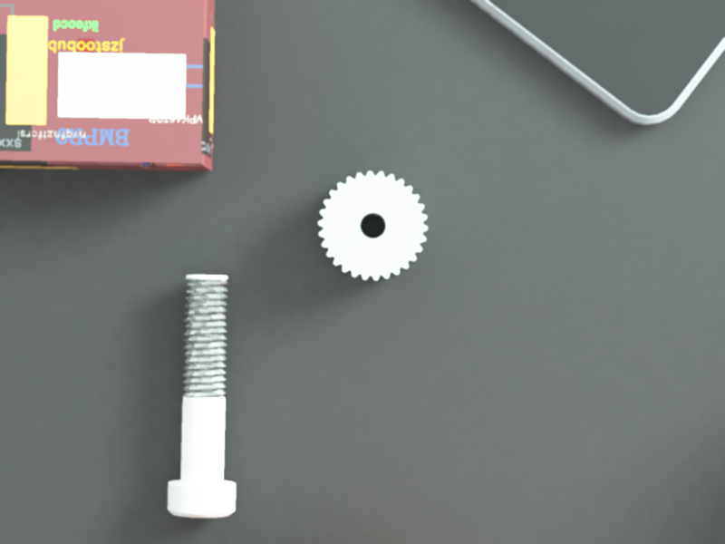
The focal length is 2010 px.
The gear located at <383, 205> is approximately 3 cm in width.
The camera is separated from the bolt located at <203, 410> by 55 cm.
